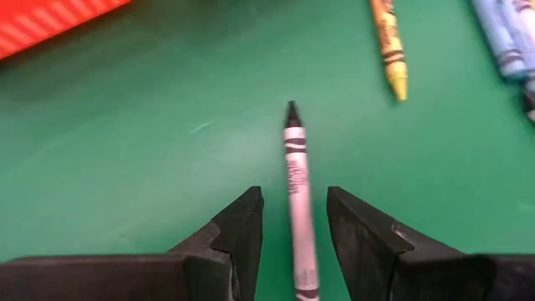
<question>Measuring distance in pixels from the image's bottom edge, which of the grey crayon near [296, 201] or the yellow crayon near [390, 46] is closer?</question>
<answer>the grey crayon</answer>
<question>If something is placed just right of the grey crayon near [296, 201] in the picture, is it on the side of the grey crayon near [296, 201] that faces the yellow crayon near [390, 46]?</question>
<answer>yes</answer>
<question>If the grey crayon near [296, 201] is tapped gently on its right side as the camera sees it, so it shifts a bit, are the yellow crayon near [390, 46] and the grey crayon near [296, 201] further apart or closer together afterwards?</question>
<answer>further apart</answer>
